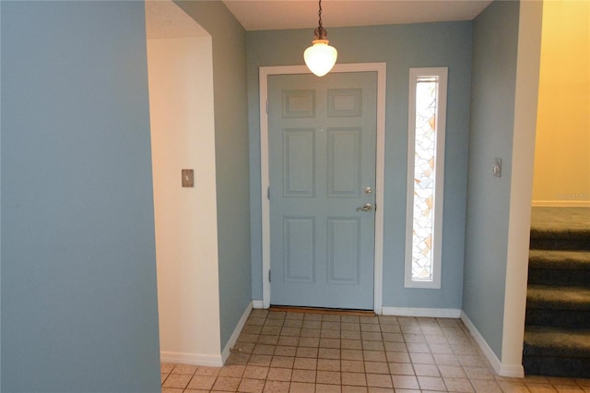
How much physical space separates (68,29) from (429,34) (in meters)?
2.55

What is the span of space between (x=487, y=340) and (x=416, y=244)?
0.86 meters

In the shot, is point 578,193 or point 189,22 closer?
point 189,22

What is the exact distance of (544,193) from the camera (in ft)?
11.2

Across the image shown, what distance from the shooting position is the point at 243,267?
290 cm

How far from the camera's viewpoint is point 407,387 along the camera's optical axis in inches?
83.3

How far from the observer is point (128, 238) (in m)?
1.33

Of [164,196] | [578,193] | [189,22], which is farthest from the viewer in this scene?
[578,193]

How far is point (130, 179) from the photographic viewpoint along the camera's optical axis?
1.33m

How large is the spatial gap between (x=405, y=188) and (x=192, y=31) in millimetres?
1915

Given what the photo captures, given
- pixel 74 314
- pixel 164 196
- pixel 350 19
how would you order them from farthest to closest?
1. pixel 350 19
2. pixel 164 196
3. pixel 74 314

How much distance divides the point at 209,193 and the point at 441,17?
82.7 inches

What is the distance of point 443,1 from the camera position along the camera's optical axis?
2369 mm

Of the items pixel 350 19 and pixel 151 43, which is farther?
pixel 350 19

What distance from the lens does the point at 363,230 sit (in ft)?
9.82

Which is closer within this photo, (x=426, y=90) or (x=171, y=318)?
(x=171, y=318)

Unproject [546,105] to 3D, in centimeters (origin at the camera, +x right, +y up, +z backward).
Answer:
(231, 83, -332)

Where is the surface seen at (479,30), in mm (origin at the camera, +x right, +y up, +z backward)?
(1328, 1189, -2594)

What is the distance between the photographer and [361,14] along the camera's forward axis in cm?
257

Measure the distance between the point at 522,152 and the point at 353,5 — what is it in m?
1.42

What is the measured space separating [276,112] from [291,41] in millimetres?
573

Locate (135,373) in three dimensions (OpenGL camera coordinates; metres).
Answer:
(-0.62, -0.68, -1.40)

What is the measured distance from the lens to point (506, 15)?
85.0 inches
